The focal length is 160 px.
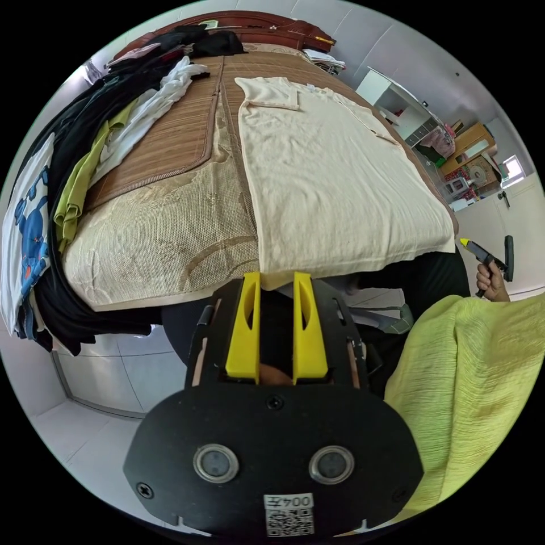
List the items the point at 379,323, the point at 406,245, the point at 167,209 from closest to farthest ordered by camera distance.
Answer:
the point at 167,209 → the point at 406,245 → the point at 379,323

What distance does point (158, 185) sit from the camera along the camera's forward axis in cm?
16.5

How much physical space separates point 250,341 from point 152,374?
920 millimetres

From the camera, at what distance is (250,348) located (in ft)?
0.226

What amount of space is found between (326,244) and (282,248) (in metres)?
0.057

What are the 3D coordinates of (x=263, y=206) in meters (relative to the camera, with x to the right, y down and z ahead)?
(-0.012, -0.078, 0.168)

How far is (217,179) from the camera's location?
176 millimetres

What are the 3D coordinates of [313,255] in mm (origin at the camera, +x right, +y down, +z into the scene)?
(44, -25, 180)

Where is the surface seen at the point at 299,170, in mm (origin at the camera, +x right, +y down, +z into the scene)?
(39, -163, 213)

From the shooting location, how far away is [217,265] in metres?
0.159

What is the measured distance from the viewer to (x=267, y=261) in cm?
16.7

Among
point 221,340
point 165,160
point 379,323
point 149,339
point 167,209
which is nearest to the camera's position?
point 221,340

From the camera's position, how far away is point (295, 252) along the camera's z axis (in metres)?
0.174

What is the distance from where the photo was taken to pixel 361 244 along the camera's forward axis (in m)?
0.197

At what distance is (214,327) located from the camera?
3.05 inches

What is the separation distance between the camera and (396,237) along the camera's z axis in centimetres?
21.6

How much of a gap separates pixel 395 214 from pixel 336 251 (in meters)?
0.159

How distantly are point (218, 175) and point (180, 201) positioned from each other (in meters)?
0.066

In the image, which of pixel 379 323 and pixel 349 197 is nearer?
pixel 349 197

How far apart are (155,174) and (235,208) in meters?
0.164

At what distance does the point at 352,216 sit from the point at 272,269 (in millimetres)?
136

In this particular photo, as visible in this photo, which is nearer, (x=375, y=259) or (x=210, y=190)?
(x=210, y=190)

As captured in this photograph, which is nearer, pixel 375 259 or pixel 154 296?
pixel 154 296
